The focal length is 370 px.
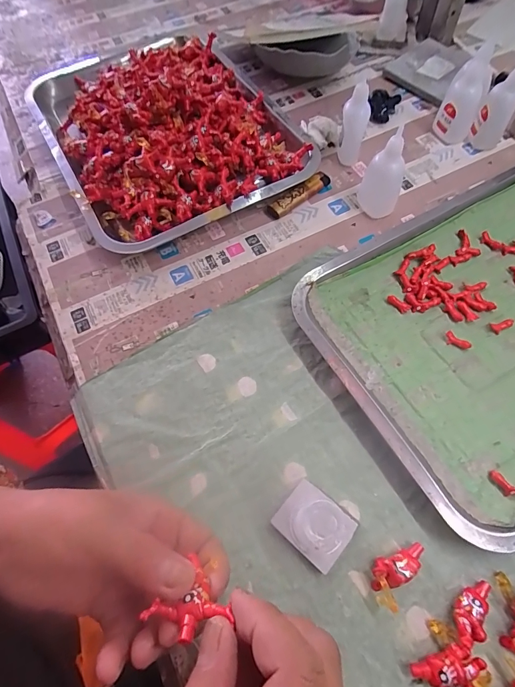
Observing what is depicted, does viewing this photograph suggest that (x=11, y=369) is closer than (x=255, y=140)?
No

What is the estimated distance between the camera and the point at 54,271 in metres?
0.388

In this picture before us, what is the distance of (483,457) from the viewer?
0.292m

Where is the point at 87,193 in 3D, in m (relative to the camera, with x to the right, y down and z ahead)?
(-0.175, -0.154, 0.385)

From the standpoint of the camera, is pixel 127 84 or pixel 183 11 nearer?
pixel 127 84

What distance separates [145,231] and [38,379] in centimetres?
97.9

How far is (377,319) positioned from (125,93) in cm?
37.4

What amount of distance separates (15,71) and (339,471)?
2.374 feet

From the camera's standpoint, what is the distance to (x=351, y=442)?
30.2 cm

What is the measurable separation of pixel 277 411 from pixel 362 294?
0.141 meters

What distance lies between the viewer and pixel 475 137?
43.6 centimetres

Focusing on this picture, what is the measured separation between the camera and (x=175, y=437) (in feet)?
1.007

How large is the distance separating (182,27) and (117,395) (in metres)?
0.624

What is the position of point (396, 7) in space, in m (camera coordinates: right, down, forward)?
(0.181, -0.438, 0.488)

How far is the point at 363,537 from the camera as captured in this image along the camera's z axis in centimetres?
27.2

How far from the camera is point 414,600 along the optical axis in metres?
0.254

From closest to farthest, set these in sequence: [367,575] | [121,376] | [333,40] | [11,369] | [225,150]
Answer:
[367,575]
[121,376]
[225,150]
[333,40]
[11,369]

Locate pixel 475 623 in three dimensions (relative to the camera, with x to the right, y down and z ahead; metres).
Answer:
(0.138, 0.177, 0.237)

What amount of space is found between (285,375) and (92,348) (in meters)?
0.180

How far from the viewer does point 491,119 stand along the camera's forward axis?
41.9 centimetres

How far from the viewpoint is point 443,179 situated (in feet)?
1.394

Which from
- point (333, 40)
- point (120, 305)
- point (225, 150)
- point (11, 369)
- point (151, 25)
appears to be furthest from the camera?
point (11, 369)
